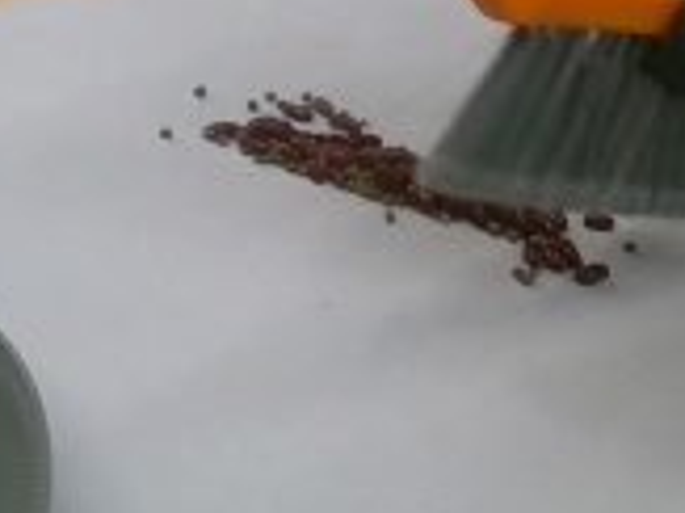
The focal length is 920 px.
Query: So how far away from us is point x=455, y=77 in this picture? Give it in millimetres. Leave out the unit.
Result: 496
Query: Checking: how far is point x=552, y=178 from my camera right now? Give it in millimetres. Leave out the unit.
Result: 303
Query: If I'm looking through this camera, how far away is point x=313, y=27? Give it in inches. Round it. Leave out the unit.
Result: 21
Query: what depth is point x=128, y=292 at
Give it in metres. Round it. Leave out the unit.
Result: 0.30
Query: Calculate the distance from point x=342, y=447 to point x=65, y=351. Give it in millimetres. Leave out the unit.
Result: 89
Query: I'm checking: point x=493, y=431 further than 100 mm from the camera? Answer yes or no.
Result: yes
